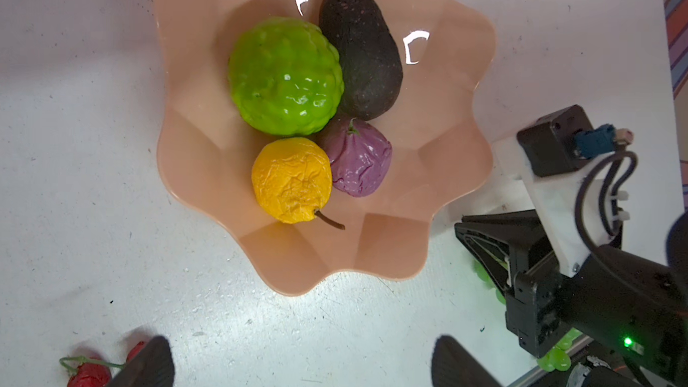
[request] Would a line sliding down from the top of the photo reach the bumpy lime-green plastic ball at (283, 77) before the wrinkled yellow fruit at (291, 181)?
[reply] yes
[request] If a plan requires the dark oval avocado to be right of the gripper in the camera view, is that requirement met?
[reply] yes
